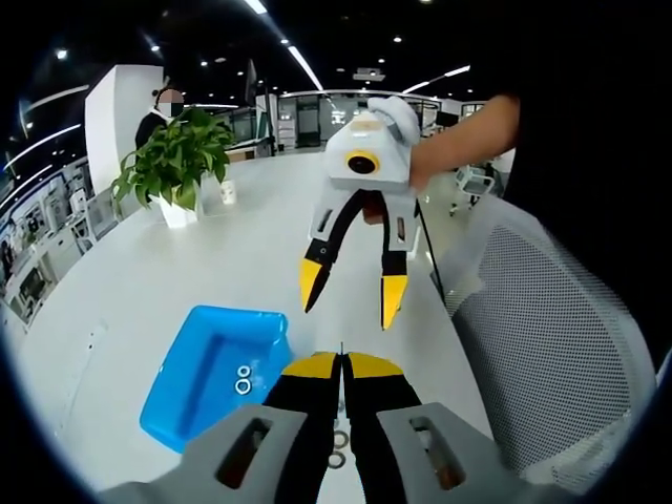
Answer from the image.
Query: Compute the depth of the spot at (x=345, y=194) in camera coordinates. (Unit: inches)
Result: Roughly 8.5in.
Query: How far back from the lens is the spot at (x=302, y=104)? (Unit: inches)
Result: I'd say 195.6in.
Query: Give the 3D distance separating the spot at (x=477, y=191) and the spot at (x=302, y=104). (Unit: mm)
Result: The distance is about 5103mm.
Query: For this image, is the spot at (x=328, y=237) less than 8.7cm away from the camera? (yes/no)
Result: no
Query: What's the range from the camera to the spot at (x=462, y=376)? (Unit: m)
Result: Close to 0.190m.
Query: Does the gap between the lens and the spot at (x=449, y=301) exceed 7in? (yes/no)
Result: yes
